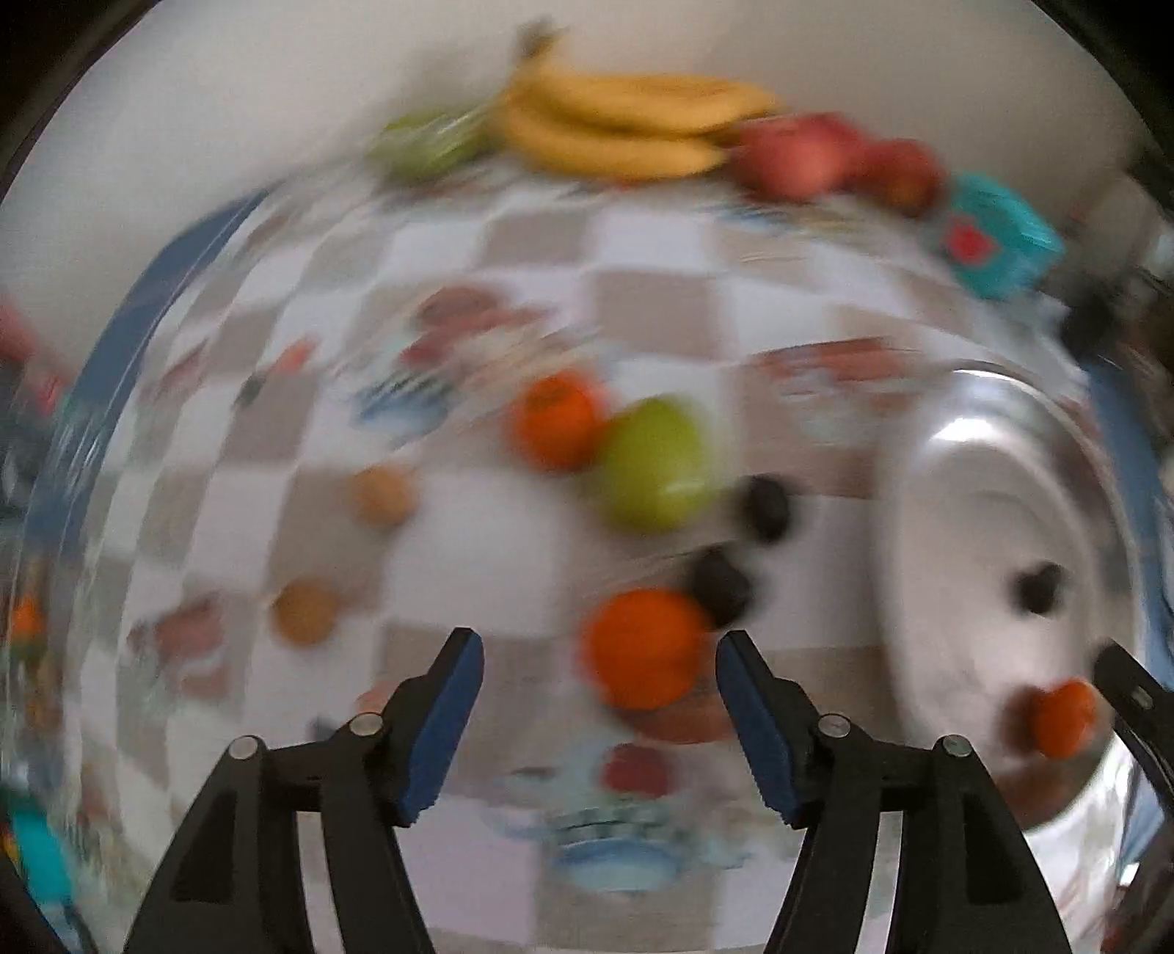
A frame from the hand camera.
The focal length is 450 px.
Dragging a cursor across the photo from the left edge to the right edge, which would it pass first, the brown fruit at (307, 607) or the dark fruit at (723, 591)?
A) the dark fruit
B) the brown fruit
B
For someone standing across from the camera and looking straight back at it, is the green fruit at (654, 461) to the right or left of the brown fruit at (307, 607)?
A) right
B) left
B
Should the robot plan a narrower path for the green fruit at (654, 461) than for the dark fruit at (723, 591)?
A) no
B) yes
A
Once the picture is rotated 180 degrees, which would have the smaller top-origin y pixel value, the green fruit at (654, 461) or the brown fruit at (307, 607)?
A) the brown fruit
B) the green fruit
A
